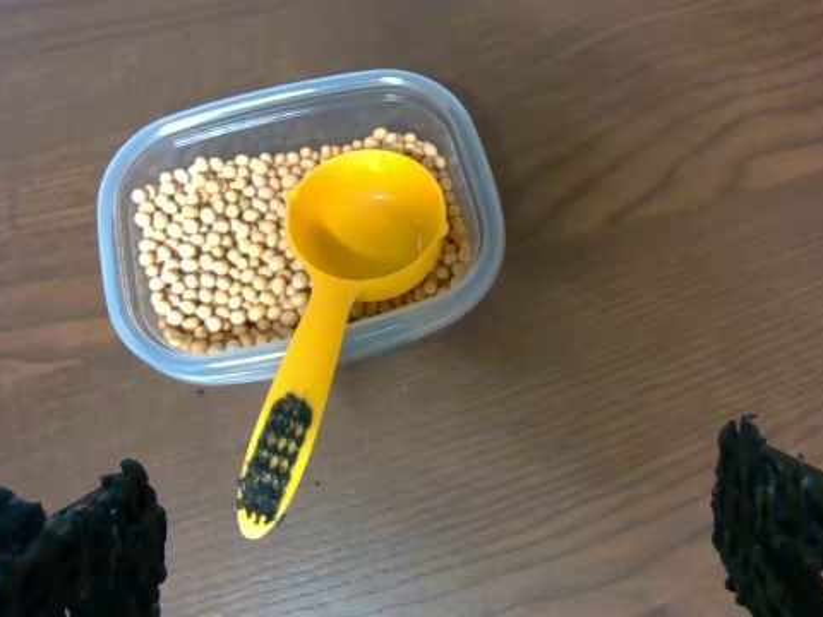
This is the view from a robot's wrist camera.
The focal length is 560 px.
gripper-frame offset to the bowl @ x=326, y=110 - 42 millimeters left, 48 millimeters up and 188 millimeters forward
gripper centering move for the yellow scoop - 23 millimeters left and 0 millimeters up
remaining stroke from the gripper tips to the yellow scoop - 164 millimeters
